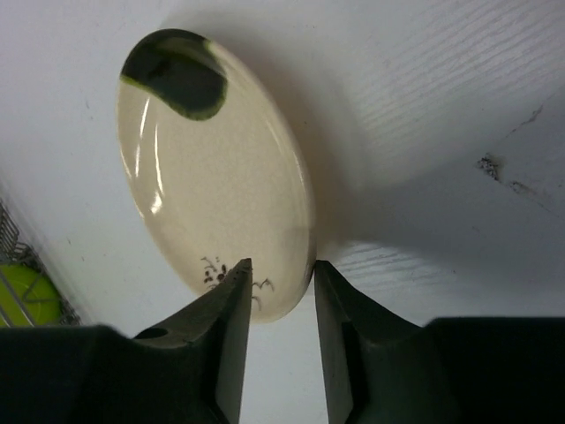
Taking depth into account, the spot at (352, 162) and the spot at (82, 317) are 54 centimetres apart.
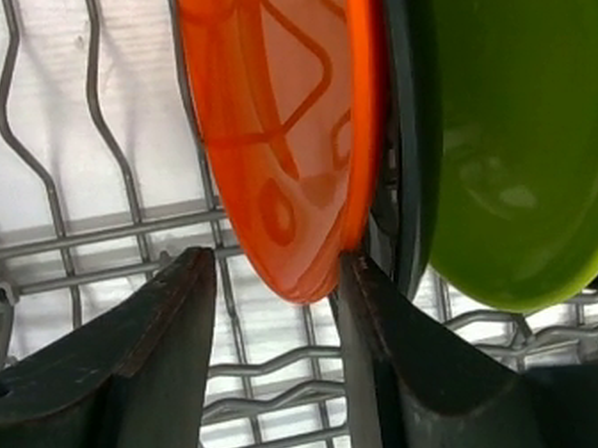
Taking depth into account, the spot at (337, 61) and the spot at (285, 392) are 18 centimetres apart.
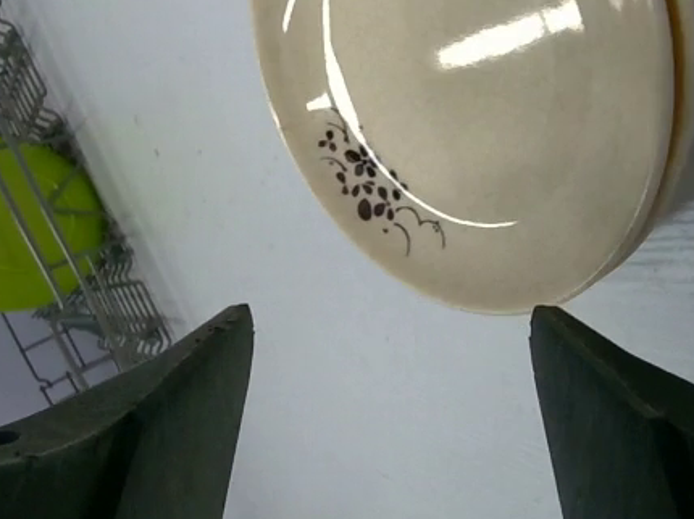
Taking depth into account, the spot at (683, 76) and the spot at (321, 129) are 14 centimetres apart.
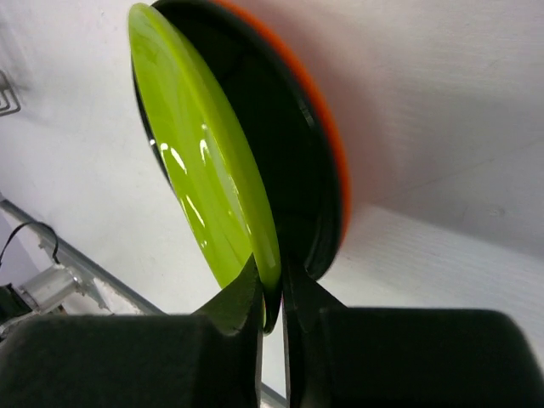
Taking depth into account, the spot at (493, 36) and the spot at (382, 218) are 8 centimetres apart.
